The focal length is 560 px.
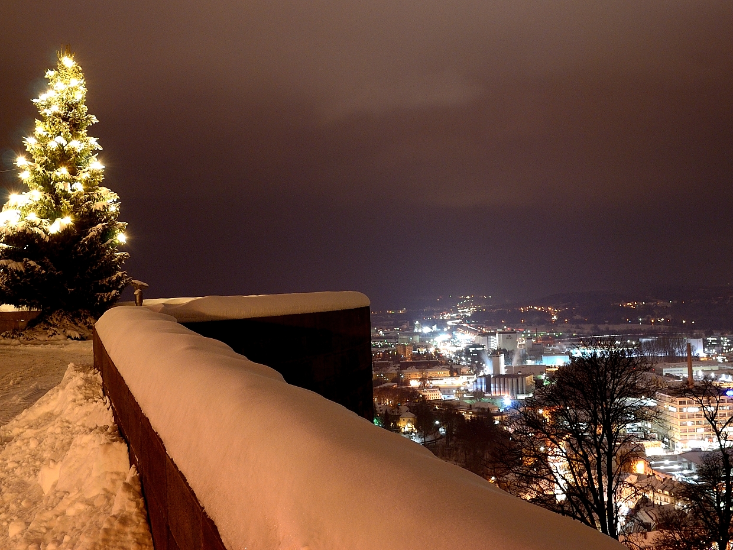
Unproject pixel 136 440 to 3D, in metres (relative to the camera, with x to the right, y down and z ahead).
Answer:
(-1.35, 0.97, 3.32)

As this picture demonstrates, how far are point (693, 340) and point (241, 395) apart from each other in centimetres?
6379

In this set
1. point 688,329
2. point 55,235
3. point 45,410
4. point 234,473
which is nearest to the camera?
point 234,473

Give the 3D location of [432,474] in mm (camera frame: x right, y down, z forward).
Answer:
(145, 440, 1241)

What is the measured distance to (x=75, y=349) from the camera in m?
14.5

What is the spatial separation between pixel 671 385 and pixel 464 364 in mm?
48154

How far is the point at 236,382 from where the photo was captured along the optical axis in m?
2.08

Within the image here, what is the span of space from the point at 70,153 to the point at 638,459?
21.3 meters

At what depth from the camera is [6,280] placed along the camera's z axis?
53.4ft

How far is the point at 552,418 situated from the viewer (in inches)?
582

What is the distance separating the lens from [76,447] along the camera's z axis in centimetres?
420

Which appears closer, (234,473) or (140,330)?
(234,473)

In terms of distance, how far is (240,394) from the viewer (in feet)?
6.39

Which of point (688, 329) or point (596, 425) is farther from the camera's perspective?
point (688, 329)

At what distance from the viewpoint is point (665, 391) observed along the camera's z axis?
22.0 meters

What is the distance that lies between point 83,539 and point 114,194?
56.0 ft

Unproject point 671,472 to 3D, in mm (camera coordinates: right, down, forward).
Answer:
(12784, 8301, 23517)

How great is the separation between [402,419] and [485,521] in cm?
3147

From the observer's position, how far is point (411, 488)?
3.82 feet

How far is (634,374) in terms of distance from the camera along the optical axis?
49.6 feet

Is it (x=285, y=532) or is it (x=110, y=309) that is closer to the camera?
(x=285, y=532)

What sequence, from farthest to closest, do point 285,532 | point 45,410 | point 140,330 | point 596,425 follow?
point 596,425, point 45,410, point 140,330, point 285,532

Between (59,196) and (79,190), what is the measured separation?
2.17 ft
